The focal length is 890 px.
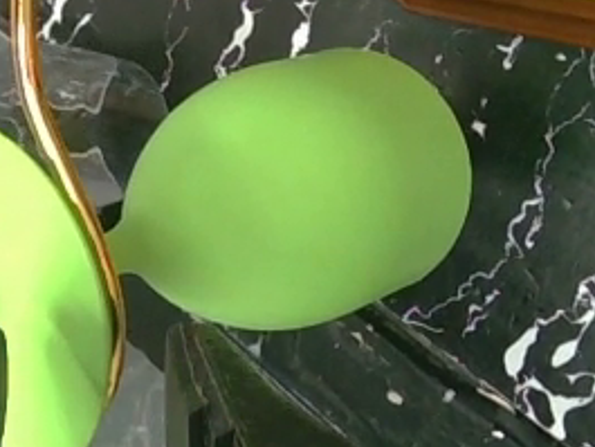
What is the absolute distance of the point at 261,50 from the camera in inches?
17.47

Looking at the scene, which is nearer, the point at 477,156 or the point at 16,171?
the point at 16,171

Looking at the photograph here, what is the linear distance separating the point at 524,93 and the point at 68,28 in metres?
0.275

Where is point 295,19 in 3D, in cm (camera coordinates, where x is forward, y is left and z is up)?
(43.0, 0.2, 9.7)

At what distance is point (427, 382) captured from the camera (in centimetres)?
43.1

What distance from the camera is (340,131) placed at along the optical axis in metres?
0.236

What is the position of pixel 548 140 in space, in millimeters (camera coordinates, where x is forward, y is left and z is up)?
(376, -98, 33)

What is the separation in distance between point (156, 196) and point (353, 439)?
276 millimetres

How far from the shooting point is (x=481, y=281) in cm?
40.4

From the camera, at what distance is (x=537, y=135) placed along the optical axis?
37.8cm

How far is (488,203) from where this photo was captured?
15.57 inches

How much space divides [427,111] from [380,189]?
40mm

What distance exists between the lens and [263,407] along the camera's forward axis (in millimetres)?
103

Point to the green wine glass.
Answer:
[310,221]

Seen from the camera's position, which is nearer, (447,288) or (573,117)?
(573,117)

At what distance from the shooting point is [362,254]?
0.239 m

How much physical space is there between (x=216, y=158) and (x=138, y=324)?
0.332 meters

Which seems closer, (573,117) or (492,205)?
(573,117)
